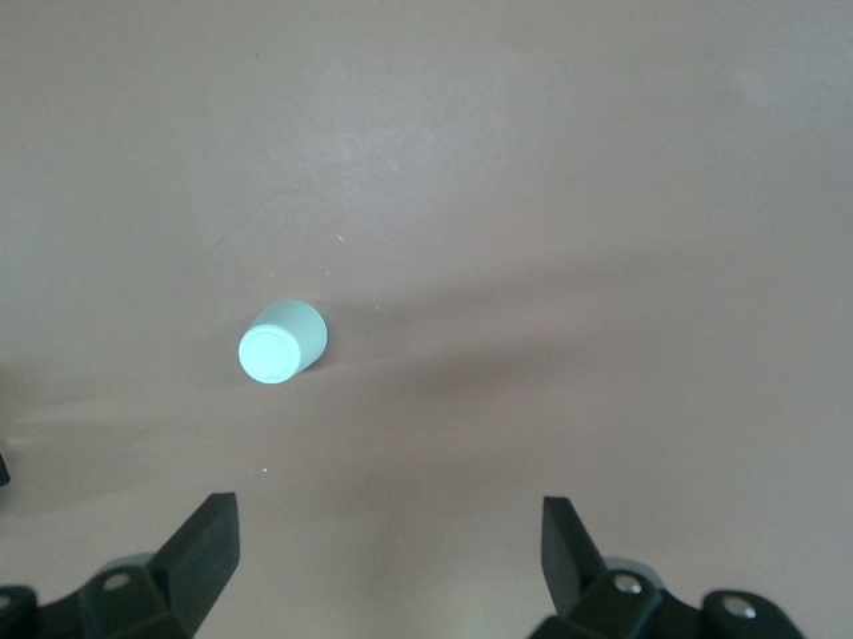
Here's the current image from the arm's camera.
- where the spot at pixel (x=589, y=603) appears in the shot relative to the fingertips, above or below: below
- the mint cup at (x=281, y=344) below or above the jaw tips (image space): above
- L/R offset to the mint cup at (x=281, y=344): left: 12 centimetres
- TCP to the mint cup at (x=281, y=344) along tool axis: 30 centimetres
